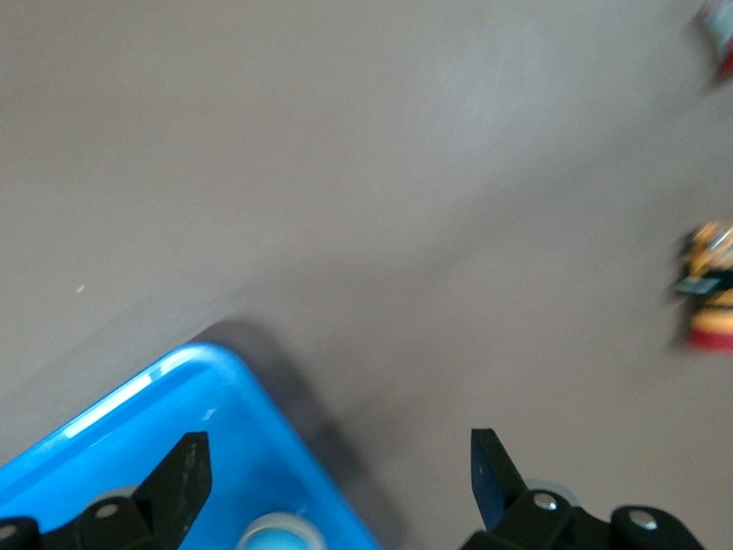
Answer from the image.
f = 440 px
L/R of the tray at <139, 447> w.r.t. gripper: left
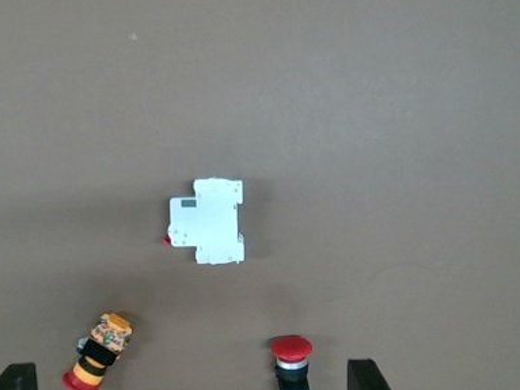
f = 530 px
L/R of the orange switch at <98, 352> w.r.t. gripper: left
